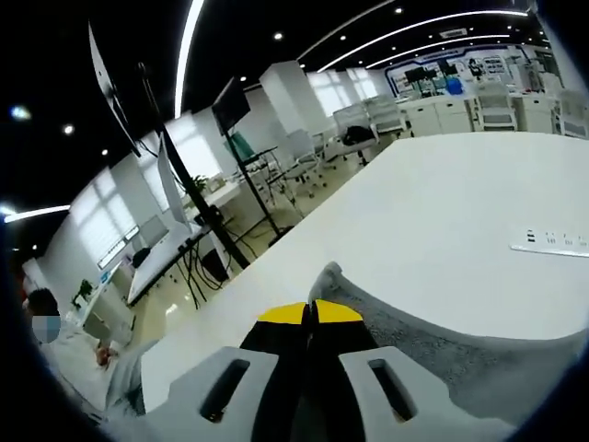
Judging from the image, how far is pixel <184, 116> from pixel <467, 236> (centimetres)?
Around 478.3 centimetres
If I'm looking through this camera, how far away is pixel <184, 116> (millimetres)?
Around 3288 millimetres
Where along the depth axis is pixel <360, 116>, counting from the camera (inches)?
Around 90.2 inches
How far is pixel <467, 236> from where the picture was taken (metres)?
Around 0.210 metres
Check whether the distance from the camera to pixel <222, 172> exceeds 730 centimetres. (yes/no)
No
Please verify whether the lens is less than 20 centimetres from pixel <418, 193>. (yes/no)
No
